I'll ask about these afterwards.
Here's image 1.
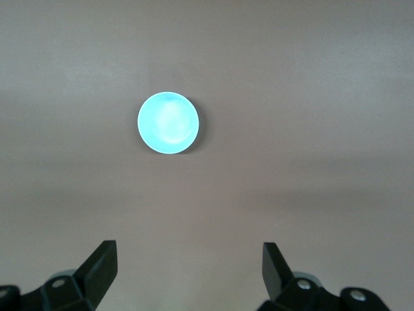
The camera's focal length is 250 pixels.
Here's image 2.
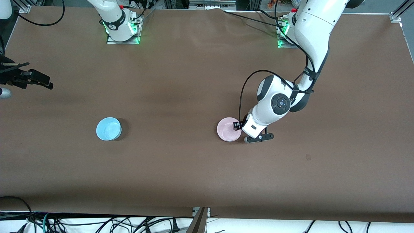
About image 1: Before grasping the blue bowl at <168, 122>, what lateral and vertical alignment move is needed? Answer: 7.0 cm left / 8.8 cm up
